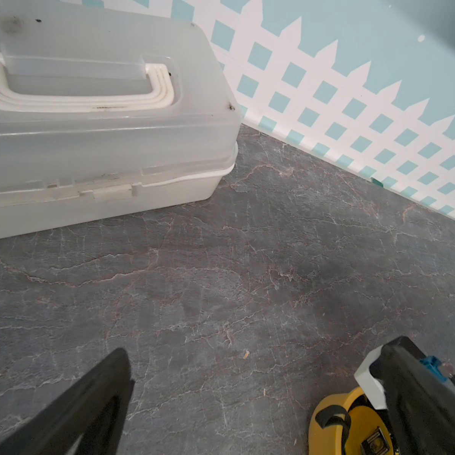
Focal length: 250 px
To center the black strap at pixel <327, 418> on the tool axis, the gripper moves 0.067 m right and 0.169 m down.
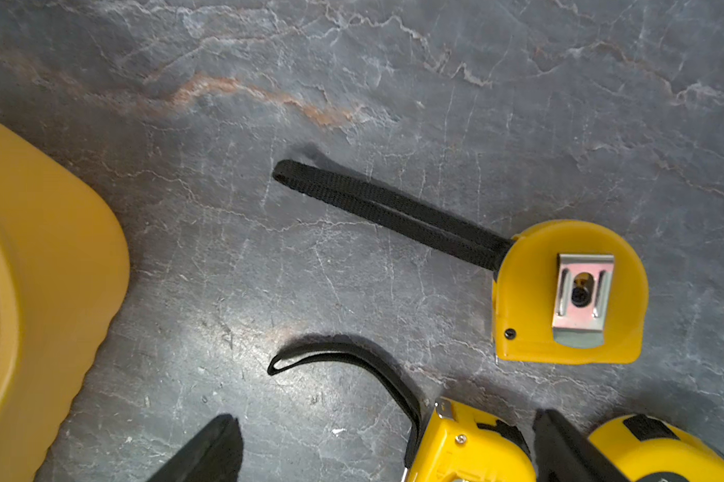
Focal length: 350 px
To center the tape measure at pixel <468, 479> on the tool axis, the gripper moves 0.037 m right and 0.070 m down.
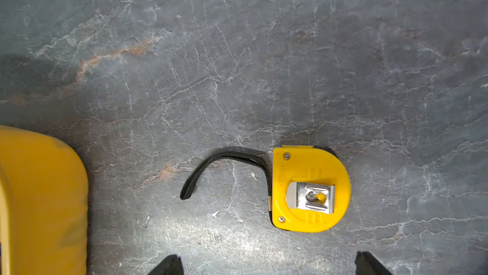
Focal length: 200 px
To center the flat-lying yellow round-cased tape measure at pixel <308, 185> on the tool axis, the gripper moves 0.027 m right and 0.008 m up.
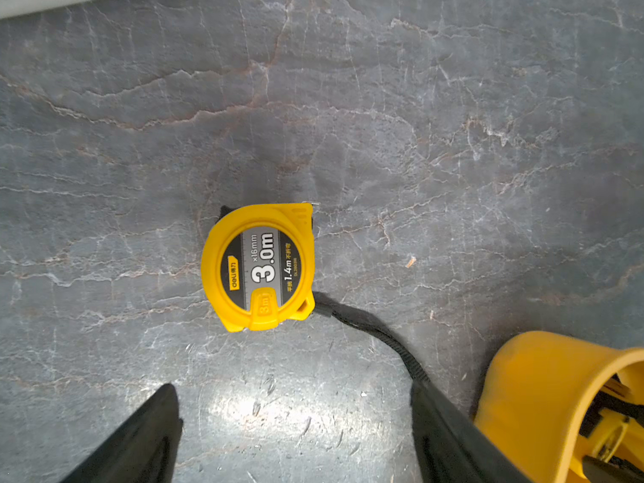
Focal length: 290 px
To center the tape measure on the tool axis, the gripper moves 0.017 m left and 0.020 m up.
